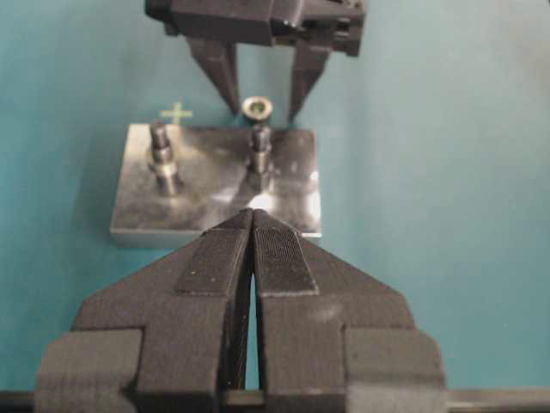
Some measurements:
(1) Where along the depth axis is the block near (215, 185), counting from the camera?
1. 0.15 metres
2. 0.40 metres
3. 0.24 metres
Solution: 2.
(2) Along the viewing direction, how far away is the spot at pixel (40, 126)?
1. 0.46 metres
2. 0.81 metres
Solution: 1.
(3) depth from camera for the spot at pixel (292, 107)
1. 0.43 metres
2. 0.21 metres
3. 0.91 metres
Solution: 1.
(4) what is distance of the spot at pixel (51, 124) to the camera
1. 0.30 metres
2. 0.19 metres
3. 0.47 metres
4. 0.13 metres
Solution: 3.
(5) Could you estimate how far the spot at pixel (391, 240) is from the camera?
1. 0.12 metres
2. 0.22 metres
3. 0.41 metres
Solution: 3.
(6) distance camera the spot at pixel (135, 130)
1. 0.88 metres
2. 0.43 metres
3. 3.75 metres
4. 1.82 metres
Solution: 2.
